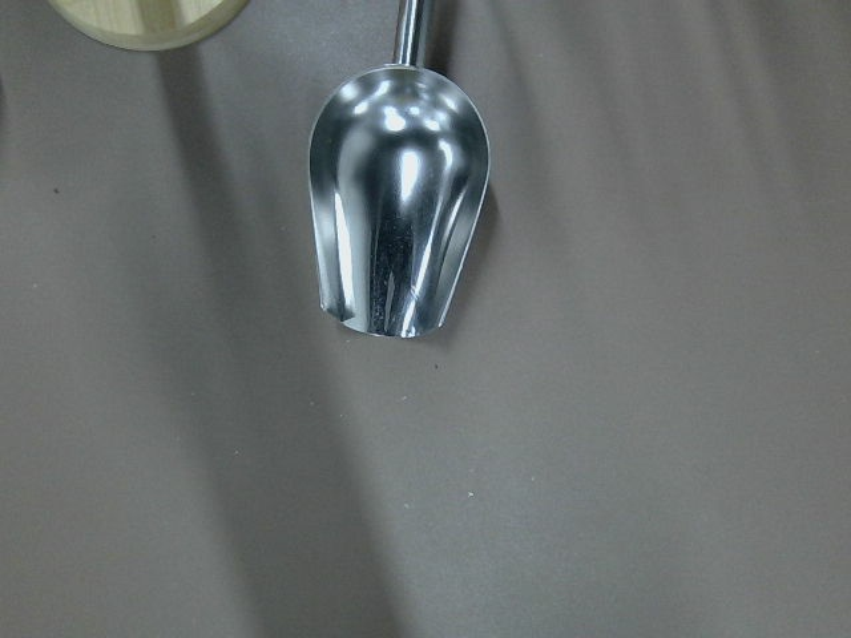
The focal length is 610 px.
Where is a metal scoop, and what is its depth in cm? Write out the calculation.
Pixel: (400, 156)
Opposite edges: (310, 168), (488, 168)
Span in pixels = 488 - 310 = 178 px
Physical span: about 9.6 cm
Distance from the camera = focal length * physical span / span in pixels = 610 * 9.6 / 178 = 32.9 cm
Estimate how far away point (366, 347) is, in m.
0.36
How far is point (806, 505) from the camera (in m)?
0.36
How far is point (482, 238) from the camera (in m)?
0.36
